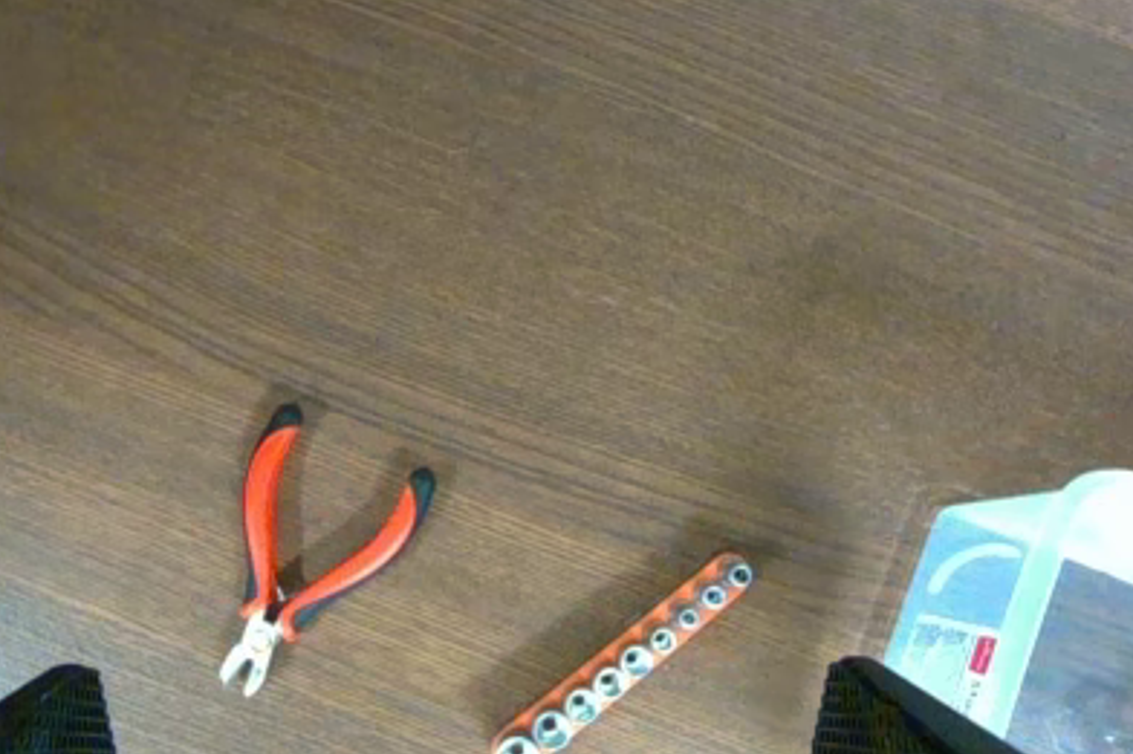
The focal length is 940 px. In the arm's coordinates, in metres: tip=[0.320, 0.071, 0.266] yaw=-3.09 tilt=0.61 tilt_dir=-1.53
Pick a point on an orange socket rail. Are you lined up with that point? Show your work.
Orange socket rail: pixel (631, 657)
Where the gripper would land if lowered straight down: (461, 572)
Offset right in the picture ~ 0.066 m
Offset up in the picture ~ -0.031 m
Picture right, in the arm's axes = (cos(yaw), sin(yaw)) = (cos(-3.09), sin(-3.09)) = (-0.999, -0.052)
Picture up, in the arm's axes = (-sin(yaw), cos(yaw)) = (0.052, -0.999)
Move = offset right * picture right + offset up * picture up = 0.066 * (-0.999, -0.052) + (-0.031) * (0.052, -0.999) = (-0.068, 0.028) m
Goal = tip + move = (0.320, 0.071) + (-0.068, 0.028) = (0.252, 0.099) m
Distance to move = sqrt((-0.068)**2 + 0.028**2) = 0.074 m
Lined up (within 0.02 m)? 0.074 >= 0.02, so no
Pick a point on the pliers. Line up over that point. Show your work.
Pliers: pixel (278, 613)
Where the gripper would land if lowered straight down: (461, 572)
Offset right in the picture ~ -0.069 m
Offset up in the picture ~ -0.016 m
Picture right, in the arm's axes = (cos(yaw), sin(yaw)) = (cos(-3.09), sin(-3.09)) = (-0.999, -0.052)
Picture up, in the arm's axes = (-sin(yaw), cos(yaw)) = (0.052, -0.999)
Move = offset right * picture right + offset up * picture up = -0.069 * (-0.999, -0.052) + (-0.016) * (0.052, -0.999) = (0.068, 0.020) m
Goal = tip + move = (0.320, 0.071) + (0.068, 0.020) = (0.388, 0.091) m
Distance to move = sqrt(0.068**2 + 0.020**2) = 0.071 m
Lined up before the move (within 0.02 m)? 0.071 >= 0.02, so no
